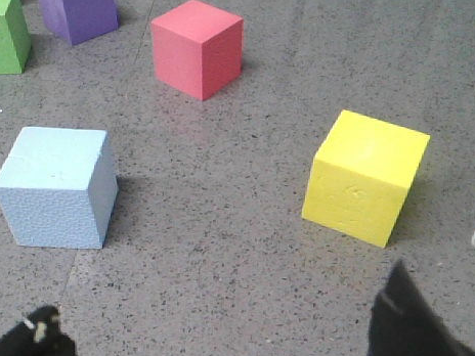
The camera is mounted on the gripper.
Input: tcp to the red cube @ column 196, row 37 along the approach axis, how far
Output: About 36.3 cm.
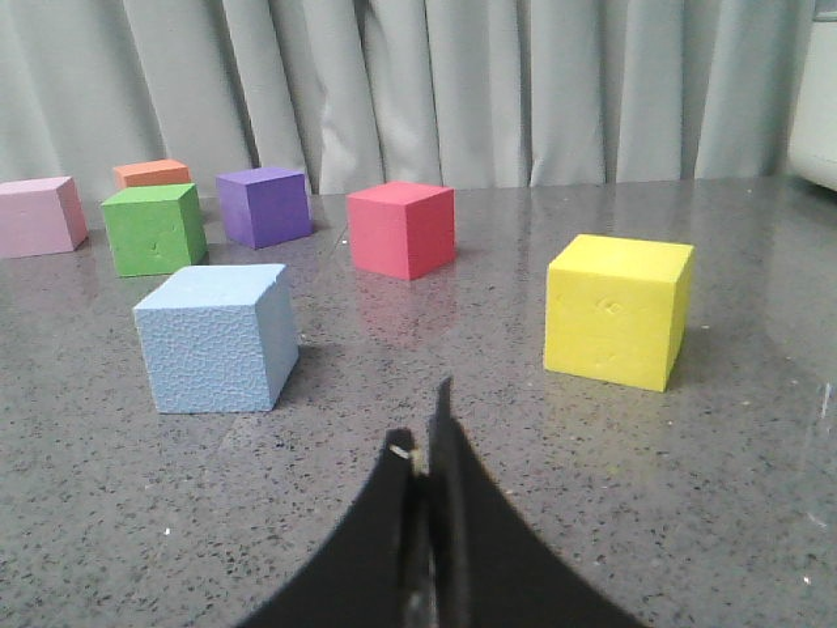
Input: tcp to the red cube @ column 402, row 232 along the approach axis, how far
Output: About 36.7 cm.
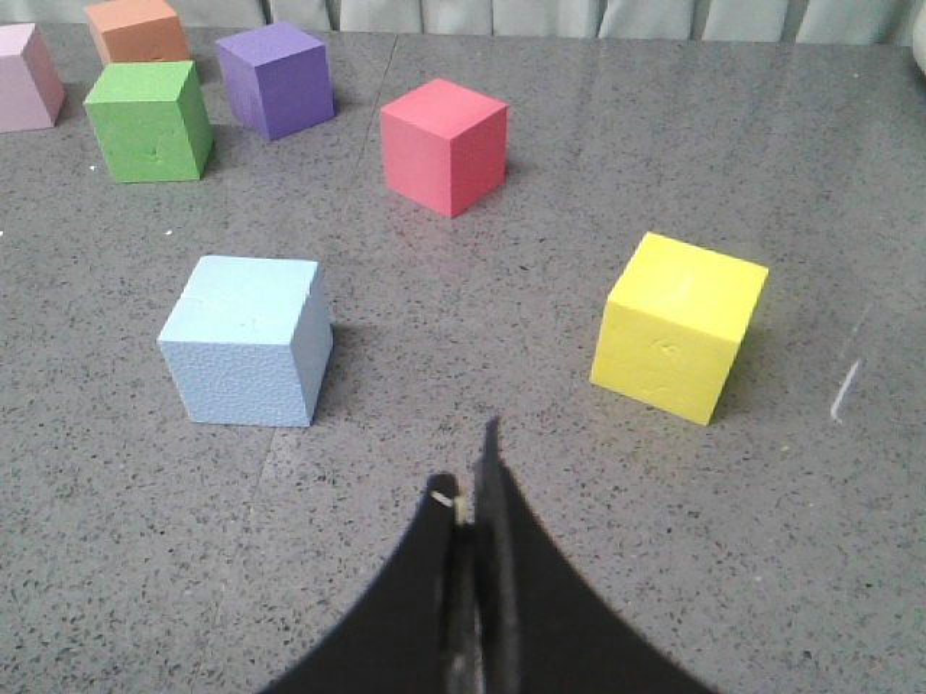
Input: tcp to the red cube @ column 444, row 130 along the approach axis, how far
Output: About 36.5 cm.
